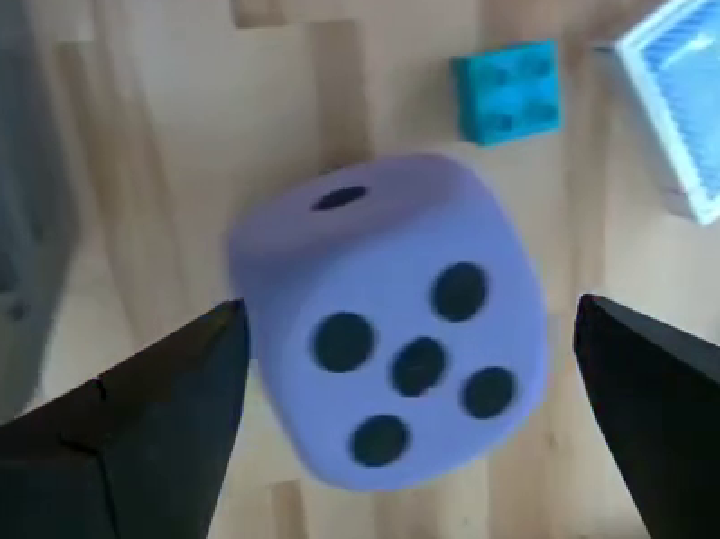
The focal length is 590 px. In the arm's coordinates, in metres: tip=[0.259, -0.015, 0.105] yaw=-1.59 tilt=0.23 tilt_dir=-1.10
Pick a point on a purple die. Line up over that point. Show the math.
Purple die: at (387, 283)
Going straight down, the gripper lands at: (382, 265)
Gap right in the picture ≈ 0.001 m
Gap up in the picture ≈ -0.005 m
Picture right, in the arm's axes = (cos(yaw), sin(yaw)) = (cos(-1.59), sin(-1.59)) = (-0.019, -1.000)
Picture up, in the arm's axes = (-sin(yaw), cos(yaw)) = (1.000, -0.019)
Move = gap right × picture right + gap up × picture up = 0.001 × (-0.019, -1.000) + (-0.005) × (1.000, -0.019) = (-0.005, -0.001) m
Target = tip + move = (0.259, -0.015) + (-0.005, -0.001) = (0.254, -0.016) m
Distance to move = √((-0.005)² + (-0.001)²) = 0.005 m
Lined up before the move (within 0.02 m)? 0.005 < 0.02, so yes
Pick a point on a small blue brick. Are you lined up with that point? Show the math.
Small blue brick: at (507, 76)
Going straight down, the gripper lands at: (382, 265)
Gap right in the picture ≈ 0.058 m
Gap up in the picture ≈ 0.045 m
Picture right, in the arm's axes = (cos(yaw), sin(yaw)) = (cos(-1.59), sin(-1.59)) = (-0.019, -1.000)
Picture up, in the arm's axes = (-sin(yaw), cos(yaw)) = (1.000, -0.019)
Move = gap right × picture right + gap up × picture up = 0.058 × (-0.019, -1.000) + 0.045 × (1.000, -0.019) = (0.044, -0.059) m
Target = tip + move = (0.259, -0.015) + (0.044, -0.059) = (0.303, -0.074) m
Distance to move = √(0.044² + (-0.059)²) = 0.074 m
Lined up (within 0.02 m)? 0.074 ≥ 0.02, so no
